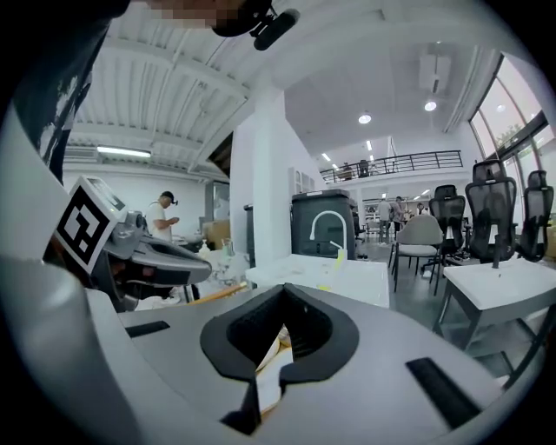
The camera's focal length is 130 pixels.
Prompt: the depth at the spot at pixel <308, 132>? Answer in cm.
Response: Close to 521.5 cm.

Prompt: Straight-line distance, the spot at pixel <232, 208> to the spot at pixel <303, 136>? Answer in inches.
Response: I'd say 223.8 in.

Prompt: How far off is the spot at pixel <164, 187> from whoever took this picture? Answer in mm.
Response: I'd estimate 2748 mm.

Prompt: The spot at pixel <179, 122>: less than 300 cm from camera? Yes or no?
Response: Yes.

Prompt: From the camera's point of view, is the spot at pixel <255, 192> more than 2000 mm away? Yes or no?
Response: No.

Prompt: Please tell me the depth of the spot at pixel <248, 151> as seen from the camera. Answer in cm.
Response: Maybe 167.4 cm.

